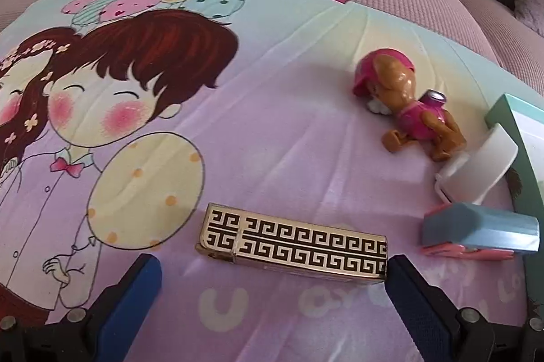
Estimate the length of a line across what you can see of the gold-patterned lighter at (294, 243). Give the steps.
Actual size ≈ 2.0 cm
Edge pixels: (289, 270), (299, 221)
Size in the image = √((299 − 289)² + (270 − 221)²) = 50 px
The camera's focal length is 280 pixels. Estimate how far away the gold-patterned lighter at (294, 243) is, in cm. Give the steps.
Distance = focal length × actual size / size in the image = 280 × 2.0 / 50 = 11.2 cm
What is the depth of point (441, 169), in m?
0.145
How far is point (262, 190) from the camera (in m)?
0.130
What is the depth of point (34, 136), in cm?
13.4
